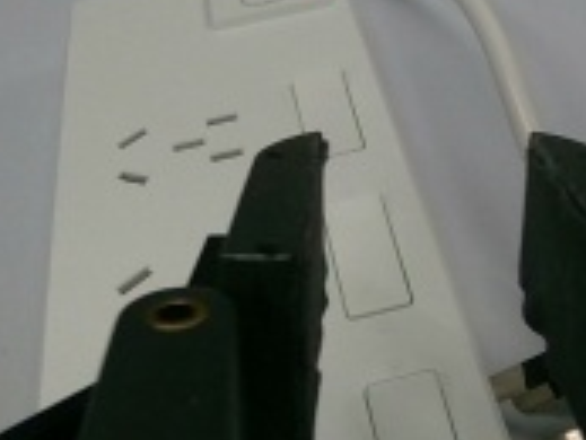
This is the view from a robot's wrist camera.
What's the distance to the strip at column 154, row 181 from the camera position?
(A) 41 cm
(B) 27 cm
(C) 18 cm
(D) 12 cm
(C) 18 cm
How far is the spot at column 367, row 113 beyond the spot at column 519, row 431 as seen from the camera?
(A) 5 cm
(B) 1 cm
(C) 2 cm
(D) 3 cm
(D) 3 cm
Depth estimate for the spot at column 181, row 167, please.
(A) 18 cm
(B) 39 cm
(A) 18 cm
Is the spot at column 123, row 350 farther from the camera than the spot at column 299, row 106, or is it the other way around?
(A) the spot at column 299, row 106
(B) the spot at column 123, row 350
(A) the spot at column 299, row 106
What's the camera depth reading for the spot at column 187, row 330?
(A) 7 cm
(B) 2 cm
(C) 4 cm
(A) 7 cm
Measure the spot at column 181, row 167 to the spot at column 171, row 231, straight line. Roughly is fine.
2 cm
